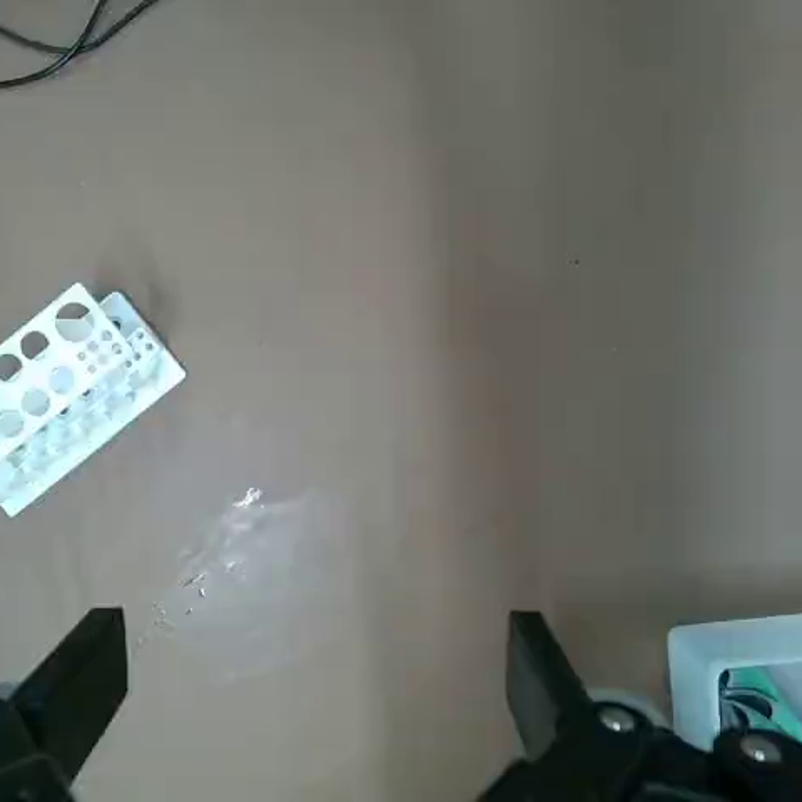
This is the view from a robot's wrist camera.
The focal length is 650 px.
For alignment with the white test tube rack at 22,406, how should the TCP move across and up or down in its own frame? -> Left by 25.9 cm and up by 0.9 cm
how far till the fingertips are even with the white test tube rack at 22,406 -> 35.0 cm
